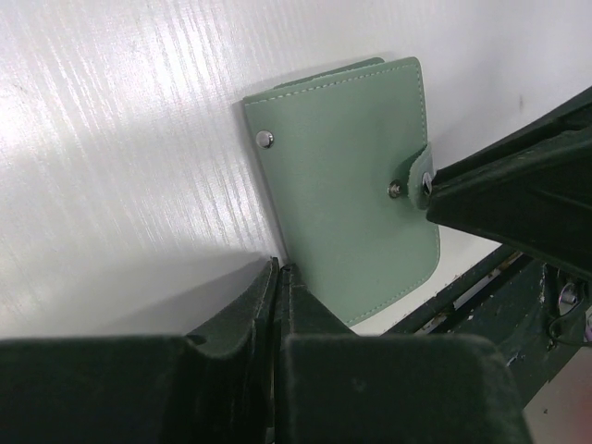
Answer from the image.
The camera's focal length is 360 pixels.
| the point at (114, 310) camera depth (centimetres) | 12 |
| the point at (35, 275) distance from viewpoint (centimetres) | 11 |
| the point at (252, 425) to the point at (136, 311) dist (centimetres) | 7 |
